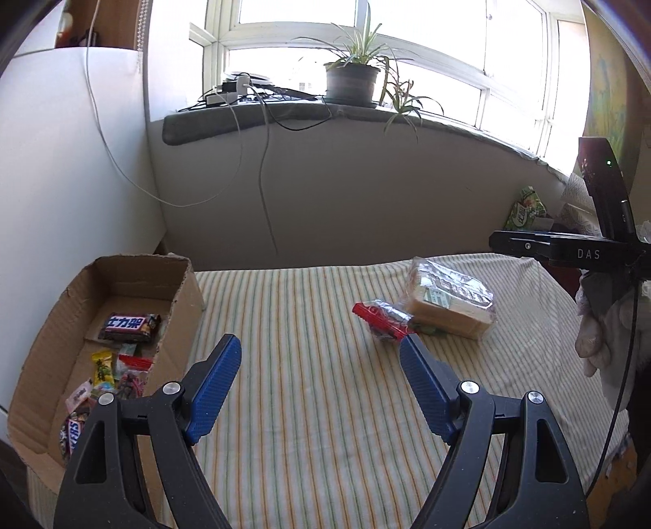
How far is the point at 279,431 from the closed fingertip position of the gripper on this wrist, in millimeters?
109

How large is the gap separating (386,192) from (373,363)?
525mm

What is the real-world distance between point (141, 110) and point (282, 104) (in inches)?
13.70

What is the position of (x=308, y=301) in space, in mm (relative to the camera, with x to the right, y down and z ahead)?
(-14, 36, 283)

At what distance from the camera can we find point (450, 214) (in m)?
0.722

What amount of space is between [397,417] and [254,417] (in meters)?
0.122

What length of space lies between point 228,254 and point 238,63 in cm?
104.3

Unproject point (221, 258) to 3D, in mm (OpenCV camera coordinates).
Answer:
(-289, -34, 691)

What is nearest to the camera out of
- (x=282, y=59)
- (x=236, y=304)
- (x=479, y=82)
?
(x=236, y=304)

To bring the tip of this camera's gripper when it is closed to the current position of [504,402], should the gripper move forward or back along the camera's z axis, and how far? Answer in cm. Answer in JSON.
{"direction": "back", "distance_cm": 7.1}

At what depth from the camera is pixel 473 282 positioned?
0.272 m

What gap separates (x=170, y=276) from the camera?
0.794 ft

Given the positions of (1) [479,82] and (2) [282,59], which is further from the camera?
(1) [479,82]

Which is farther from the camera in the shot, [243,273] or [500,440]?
[243,273]

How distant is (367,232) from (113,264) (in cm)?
62.5

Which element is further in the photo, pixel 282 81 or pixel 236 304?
pixel 282 81

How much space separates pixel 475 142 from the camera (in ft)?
1.875

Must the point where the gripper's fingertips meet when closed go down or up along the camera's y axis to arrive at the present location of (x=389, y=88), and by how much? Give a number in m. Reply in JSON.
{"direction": "up", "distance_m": 0.408}

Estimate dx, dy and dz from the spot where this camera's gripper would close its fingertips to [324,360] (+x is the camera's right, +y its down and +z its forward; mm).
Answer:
(3, 51, 96)

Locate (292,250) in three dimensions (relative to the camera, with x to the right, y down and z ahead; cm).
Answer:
(-8.0, -5.5, 70.4)

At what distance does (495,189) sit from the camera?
68.2 cm

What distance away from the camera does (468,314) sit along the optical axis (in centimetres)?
23.2

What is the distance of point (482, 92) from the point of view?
107.2cm

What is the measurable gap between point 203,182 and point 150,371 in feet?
1.749

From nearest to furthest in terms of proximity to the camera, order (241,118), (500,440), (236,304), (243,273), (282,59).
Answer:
1. (500,440)
2. (236,304)
3. (243,273)
4. (241,118)
5. (282,59)

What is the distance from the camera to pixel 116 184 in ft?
1.166

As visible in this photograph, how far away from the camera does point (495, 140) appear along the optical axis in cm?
57.3
